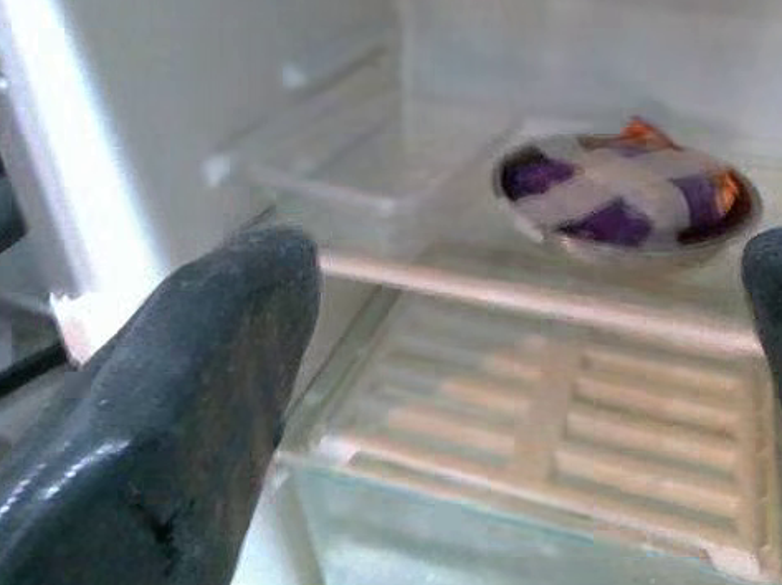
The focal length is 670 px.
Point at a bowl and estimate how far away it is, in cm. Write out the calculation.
Position in the image: (625, 189)
Opposite edges: (497, 194), (751, 186)
Size in pixels = sqrt((751 - 497)^2 + (194 - 186)^2) = 254 px
Real size: about 16.2 cm
Depth = focal length * real size / size in pixels = 670 * 16.2 / 254 = 42.7 cm
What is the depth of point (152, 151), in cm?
32.9
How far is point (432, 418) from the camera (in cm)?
48.8
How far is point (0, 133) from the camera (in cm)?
28.2
